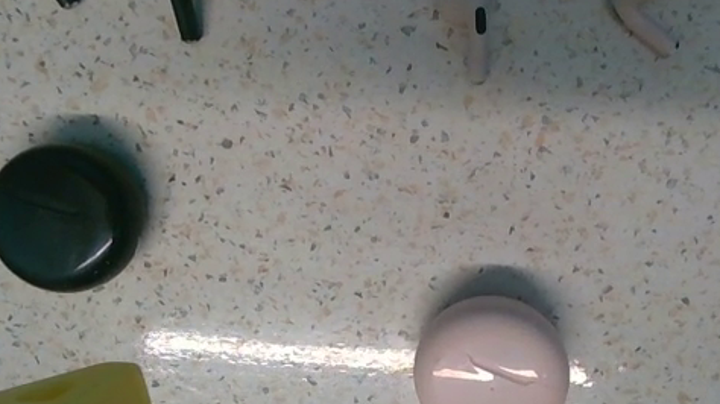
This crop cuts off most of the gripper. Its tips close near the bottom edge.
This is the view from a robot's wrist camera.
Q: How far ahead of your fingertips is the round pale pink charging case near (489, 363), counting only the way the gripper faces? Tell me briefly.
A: 6.9 centimetres in the pointing direction.
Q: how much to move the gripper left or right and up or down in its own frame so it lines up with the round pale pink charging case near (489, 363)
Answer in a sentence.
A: It's 1.7 centimetres right and 6.1 centimetres down.
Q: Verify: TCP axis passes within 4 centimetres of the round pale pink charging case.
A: No
